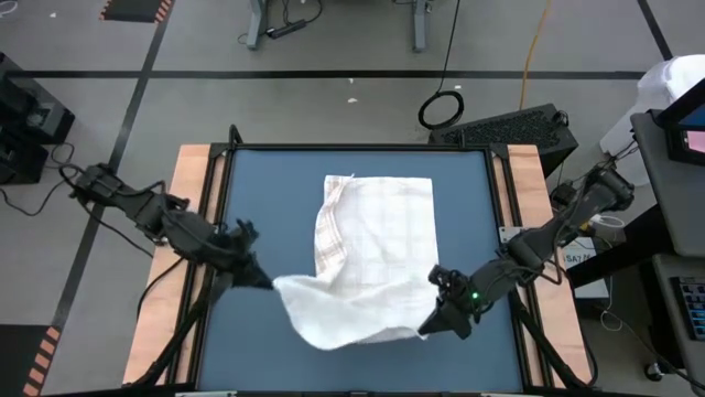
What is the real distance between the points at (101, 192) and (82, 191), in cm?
9.1
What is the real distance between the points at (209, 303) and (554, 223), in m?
0.634
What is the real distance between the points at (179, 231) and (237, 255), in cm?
15.4
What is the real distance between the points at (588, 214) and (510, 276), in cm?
21.2
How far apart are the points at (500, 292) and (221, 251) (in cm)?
48.3
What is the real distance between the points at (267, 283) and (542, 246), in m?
0.517
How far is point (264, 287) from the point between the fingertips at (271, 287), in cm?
1.4
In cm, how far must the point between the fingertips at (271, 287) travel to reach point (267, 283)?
1.6
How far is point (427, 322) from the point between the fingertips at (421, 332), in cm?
3.1
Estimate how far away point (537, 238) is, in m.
0.644
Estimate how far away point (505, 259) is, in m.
0.630
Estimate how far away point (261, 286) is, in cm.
67.5
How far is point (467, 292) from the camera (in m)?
0.660
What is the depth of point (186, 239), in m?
0.556
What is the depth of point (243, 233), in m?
0.621
